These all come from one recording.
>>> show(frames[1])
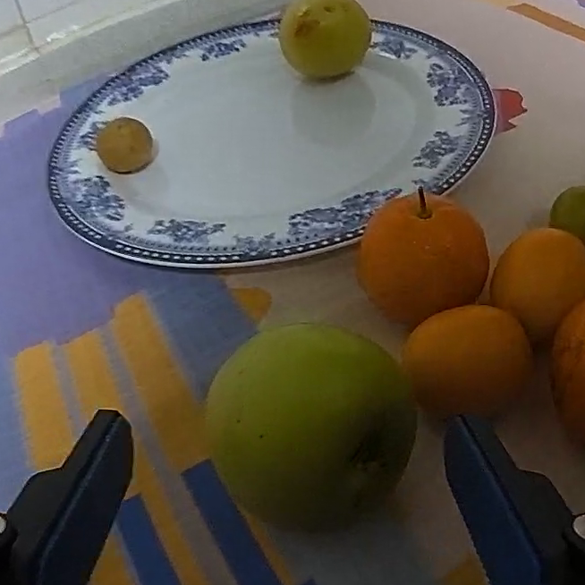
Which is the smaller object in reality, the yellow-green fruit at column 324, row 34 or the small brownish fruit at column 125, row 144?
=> small brownish fruit
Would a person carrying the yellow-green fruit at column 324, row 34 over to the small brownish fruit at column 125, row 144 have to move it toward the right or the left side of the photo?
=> left
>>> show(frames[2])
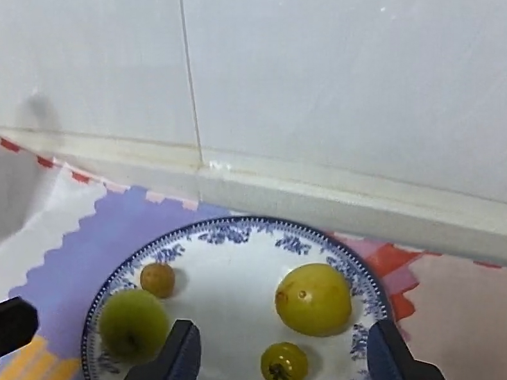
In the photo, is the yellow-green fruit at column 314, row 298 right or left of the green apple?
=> right
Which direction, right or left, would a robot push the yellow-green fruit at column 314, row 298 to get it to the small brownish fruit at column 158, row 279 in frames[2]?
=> left
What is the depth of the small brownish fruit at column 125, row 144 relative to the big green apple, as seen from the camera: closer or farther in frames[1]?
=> farther
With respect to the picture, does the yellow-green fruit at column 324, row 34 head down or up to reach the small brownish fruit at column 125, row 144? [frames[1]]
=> down
